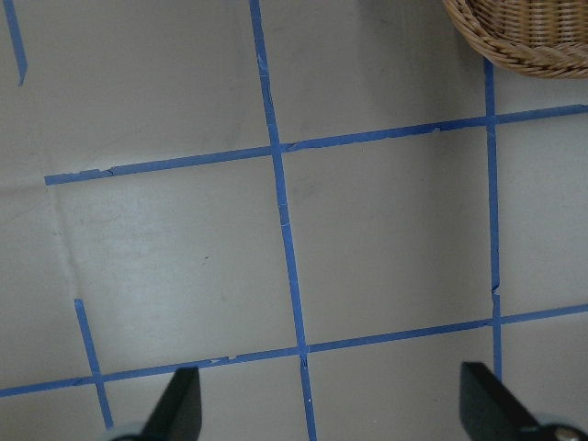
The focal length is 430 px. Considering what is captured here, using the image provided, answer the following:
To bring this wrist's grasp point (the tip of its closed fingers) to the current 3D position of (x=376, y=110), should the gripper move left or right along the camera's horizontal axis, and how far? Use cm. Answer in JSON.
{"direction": "right", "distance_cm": 7.4}

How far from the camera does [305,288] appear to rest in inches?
19.47

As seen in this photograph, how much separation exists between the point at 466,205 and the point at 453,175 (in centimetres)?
3.8

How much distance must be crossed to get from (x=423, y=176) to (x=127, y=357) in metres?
0.40

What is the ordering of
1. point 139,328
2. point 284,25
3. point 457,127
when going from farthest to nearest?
point 139,328 > point 457,127 > point 284,25

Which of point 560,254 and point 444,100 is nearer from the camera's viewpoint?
point 444,100

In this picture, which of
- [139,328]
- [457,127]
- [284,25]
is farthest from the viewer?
[139,328]

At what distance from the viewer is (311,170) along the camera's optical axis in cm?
46.6

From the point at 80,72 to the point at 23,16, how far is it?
2.90 inches

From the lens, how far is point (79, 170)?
1.491 ft

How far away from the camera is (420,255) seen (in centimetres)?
49.3

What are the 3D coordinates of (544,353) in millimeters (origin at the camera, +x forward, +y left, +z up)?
(528, -308, -165)

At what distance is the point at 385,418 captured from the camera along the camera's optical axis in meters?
0.54

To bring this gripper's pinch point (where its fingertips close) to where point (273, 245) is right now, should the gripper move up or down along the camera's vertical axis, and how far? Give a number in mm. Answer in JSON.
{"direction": "up", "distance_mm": 29}

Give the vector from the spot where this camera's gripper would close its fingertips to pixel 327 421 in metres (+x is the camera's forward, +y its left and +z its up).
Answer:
(0.373, -0.028, -0.193)

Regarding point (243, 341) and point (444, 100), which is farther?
point (243, 341)

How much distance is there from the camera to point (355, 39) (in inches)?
17.30

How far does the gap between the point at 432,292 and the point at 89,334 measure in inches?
15.83

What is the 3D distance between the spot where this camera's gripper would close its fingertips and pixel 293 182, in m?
0.32

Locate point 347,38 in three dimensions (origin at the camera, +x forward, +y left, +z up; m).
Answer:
(0.439, -0.053, 0.187)

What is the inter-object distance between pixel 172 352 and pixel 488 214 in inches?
15.72

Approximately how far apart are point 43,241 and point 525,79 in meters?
0.55

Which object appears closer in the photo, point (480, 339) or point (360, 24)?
point (360, 24)

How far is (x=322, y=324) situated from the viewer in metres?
0.51

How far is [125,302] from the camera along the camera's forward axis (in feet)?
1.60

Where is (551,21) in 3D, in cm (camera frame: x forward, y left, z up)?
(42.9, -25.9, 20.1)

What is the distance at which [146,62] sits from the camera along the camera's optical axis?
1.426 feet
